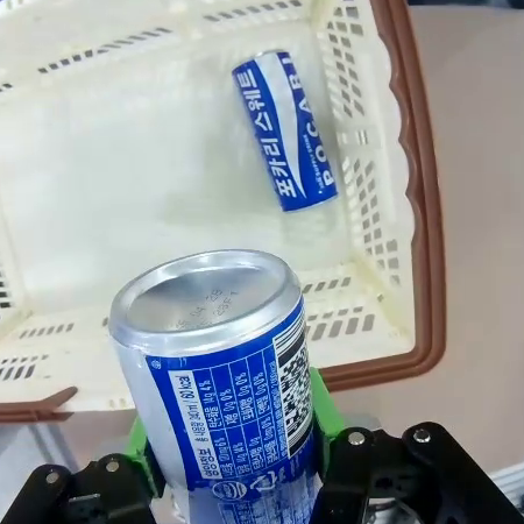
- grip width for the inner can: 50 millimeters
